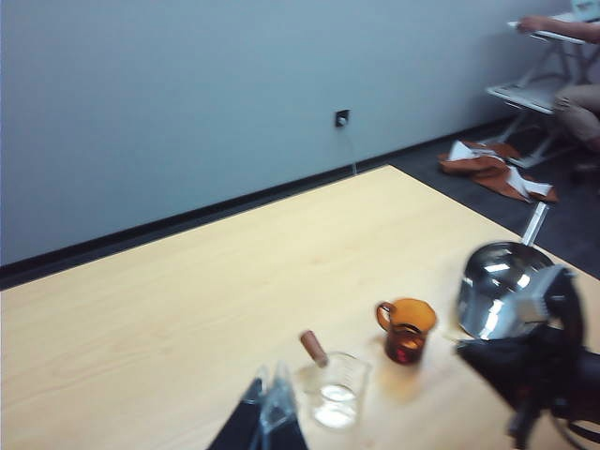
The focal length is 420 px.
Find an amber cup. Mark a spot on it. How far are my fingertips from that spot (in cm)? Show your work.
Where the fingertips would meet: pixel (266, 396), depth: about 9.5 cm
Amber cup: pixel (407, 319), depth: about 52.0 cm
Ahead = object depth - fingertip depth = 52.0 - 9.5 = 42.5 cm
Right of the fingertips: about 13.0 cm
Down from the fingertips: about 7.6 cm
Distance = sqrt(ahead^2 + right^2 + down^2) = sqrt(42.5^2 + 13.0^2 + 7.6^2) = 45.1 cm
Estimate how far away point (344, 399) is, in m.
0.48
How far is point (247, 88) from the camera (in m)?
1.93
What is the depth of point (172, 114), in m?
1.79
